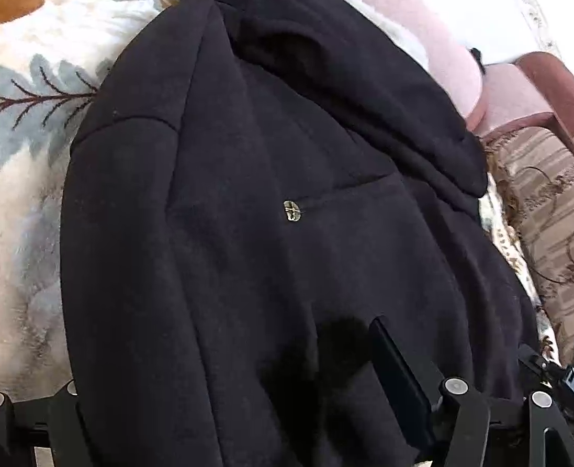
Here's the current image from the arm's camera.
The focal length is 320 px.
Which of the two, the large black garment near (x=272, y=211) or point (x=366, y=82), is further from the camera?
Point (x=366, y=82)

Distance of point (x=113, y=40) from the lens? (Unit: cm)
About 15.7 centimeters

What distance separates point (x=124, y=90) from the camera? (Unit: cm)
About 9.5 centimeters

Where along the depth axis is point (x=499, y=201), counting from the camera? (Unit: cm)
About 80.8 centimeters

